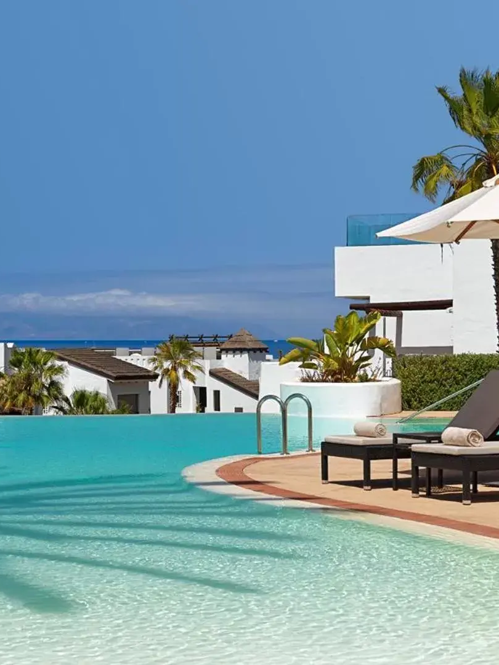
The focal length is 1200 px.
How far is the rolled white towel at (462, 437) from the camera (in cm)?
1082.0
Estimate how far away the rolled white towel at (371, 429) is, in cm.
1241.4
